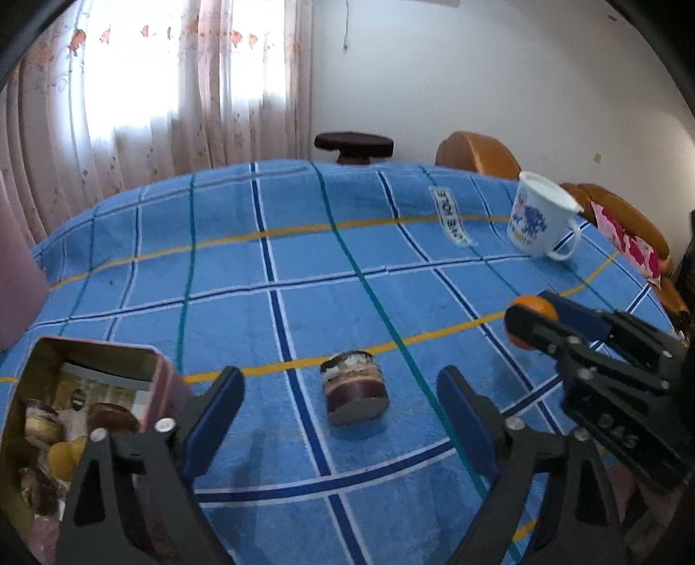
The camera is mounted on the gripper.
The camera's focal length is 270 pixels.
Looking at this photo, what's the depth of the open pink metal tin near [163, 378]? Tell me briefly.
The open pink metal tin near [163, 378] appears at a camera distance of 4 in.

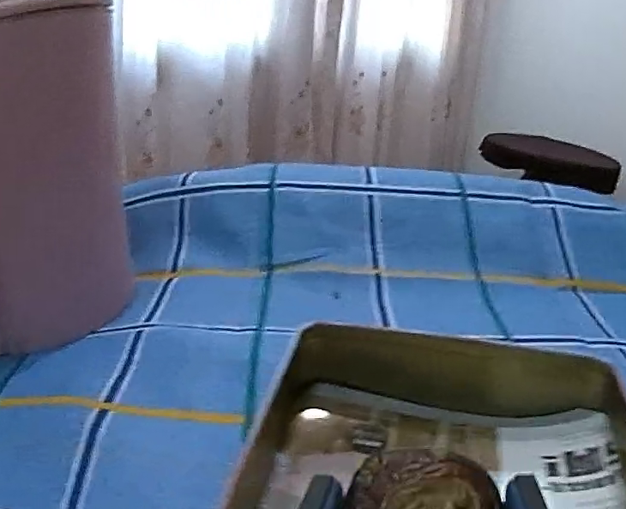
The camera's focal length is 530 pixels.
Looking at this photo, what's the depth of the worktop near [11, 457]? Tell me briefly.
The worktop near [11, 457] appears at a camera distance of 8 in.

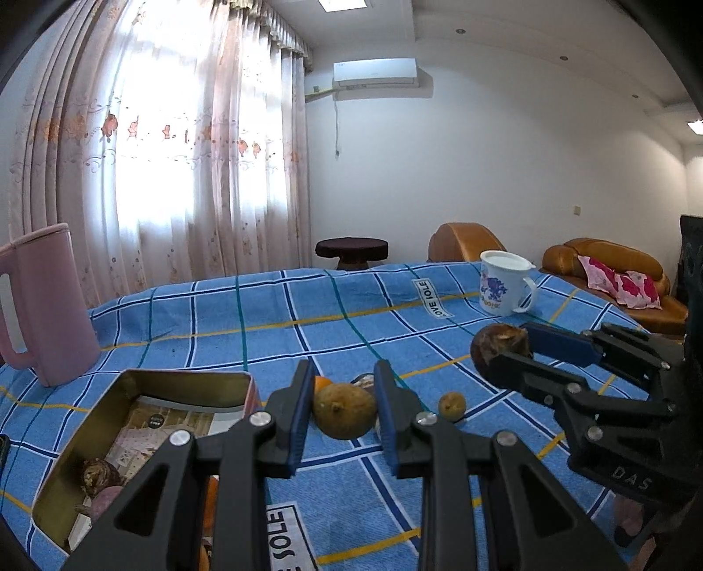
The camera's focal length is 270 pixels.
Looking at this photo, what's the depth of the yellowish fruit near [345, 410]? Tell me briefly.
The yellowish fruit near [345, 410] appears at a camera distance of 4 in.

